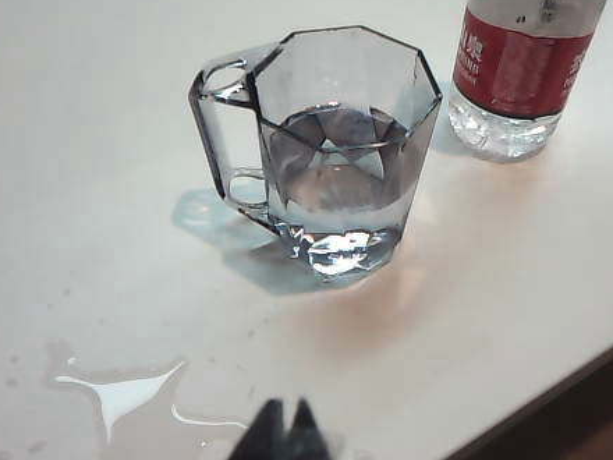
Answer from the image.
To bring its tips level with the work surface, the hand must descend 18 cm.
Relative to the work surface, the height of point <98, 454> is 0 cm.
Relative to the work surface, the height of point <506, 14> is 9 cm.
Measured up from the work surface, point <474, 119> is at 2 cm.
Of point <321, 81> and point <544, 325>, point <321, 81> is higher.
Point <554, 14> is 10 cm above the work surface.
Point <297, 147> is 9 cm above the work surface.
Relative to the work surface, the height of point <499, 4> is 10 cm.
